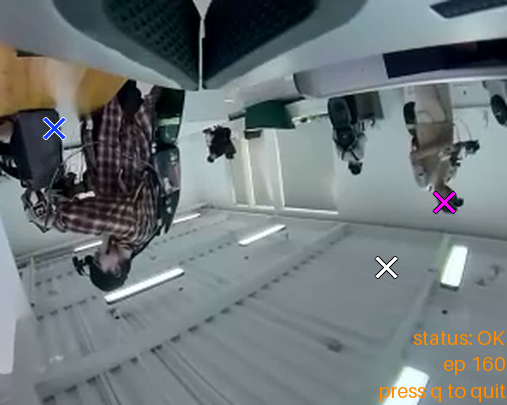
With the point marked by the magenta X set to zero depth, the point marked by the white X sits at 148 cm.
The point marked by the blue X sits 78 cm from the camera.
